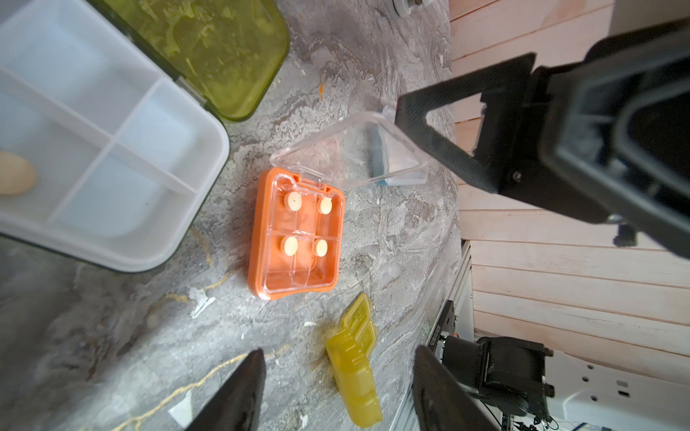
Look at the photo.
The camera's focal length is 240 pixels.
(1) Would the lid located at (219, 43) be on the right or left hand side of a person facing the camera head-on?
Solution: right
(2) Which way should the lid slide to reach the nearer side edge of the photo, right or left?
Solution: left
